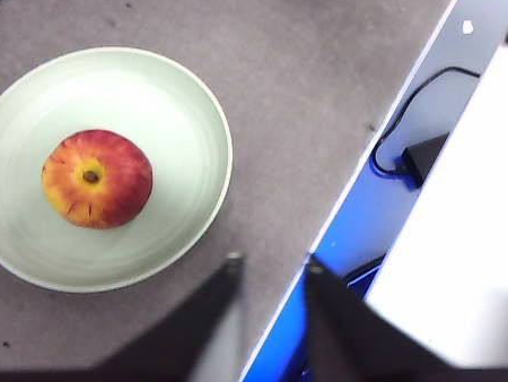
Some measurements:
- After a top-bottom mirror of this image, would the apple at [96, 174] sit in the right or left half?
- Left.
- Which is less likely to get stuck when fed through a small hole, the apple at [96, 174] or the plate at [136, 93]?
- The apple.
